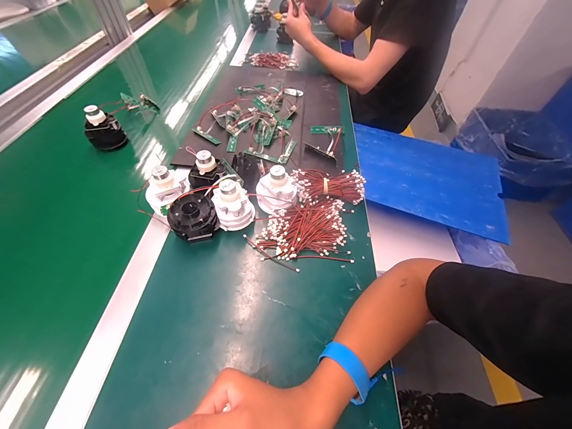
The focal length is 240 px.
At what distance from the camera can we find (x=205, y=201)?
391mm

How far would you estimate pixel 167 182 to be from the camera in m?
0.390

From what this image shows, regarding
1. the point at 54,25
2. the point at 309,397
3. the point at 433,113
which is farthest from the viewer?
the point at 433,113

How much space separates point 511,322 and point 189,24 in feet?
5.517

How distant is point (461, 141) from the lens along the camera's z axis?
1.703 meters

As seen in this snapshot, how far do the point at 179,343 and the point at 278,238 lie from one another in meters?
0.196

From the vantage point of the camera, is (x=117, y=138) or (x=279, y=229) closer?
(x=279, y=229)

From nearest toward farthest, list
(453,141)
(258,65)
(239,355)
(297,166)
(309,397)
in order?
(309,397) → (239,355) → (297,166) → (258,65) → (453,141)

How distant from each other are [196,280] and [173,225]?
3.51 inches

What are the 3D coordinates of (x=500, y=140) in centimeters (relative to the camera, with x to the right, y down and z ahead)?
(122.4, -42.3, 139.0)

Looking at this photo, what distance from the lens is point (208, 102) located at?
2.251ft

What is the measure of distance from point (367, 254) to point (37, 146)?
77.9 cm

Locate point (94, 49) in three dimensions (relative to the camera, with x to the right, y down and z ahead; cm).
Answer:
(-70.3, -60.4, 89.2)

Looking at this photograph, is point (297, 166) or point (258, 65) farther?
point (258, 65)

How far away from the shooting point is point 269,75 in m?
0.754

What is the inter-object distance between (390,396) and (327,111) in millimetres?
611

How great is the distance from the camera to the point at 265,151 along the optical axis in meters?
0.541

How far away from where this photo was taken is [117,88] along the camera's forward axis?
787 millimetres

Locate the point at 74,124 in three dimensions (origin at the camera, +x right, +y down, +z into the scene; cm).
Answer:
(-56.9, -24.4, 65.7)

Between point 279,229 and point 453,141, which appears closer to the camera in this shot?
point 279,229

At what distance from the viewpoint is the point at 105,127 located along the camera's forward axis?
506 millimetres

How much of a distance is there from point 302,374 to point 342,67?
2.612 ft

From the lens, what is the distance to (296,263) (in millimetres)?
384
